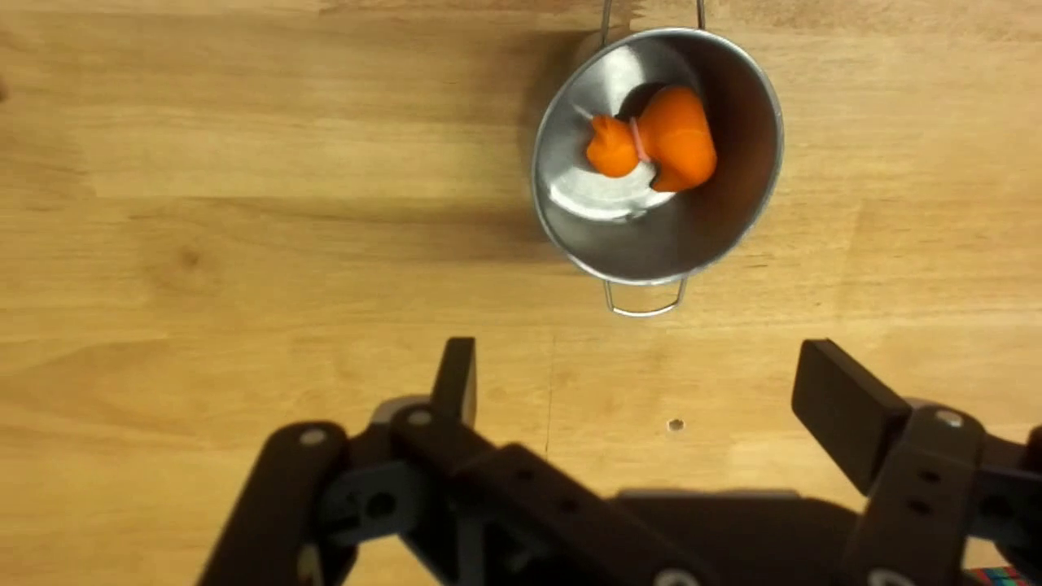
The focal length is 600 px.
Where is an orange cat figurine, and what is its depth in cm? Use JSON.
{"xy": [663, 137], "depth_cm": 24.9}
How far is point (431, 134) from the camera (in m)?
0.275
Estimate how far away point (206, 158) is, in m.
0.271
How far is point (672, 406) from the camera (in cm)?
36.5
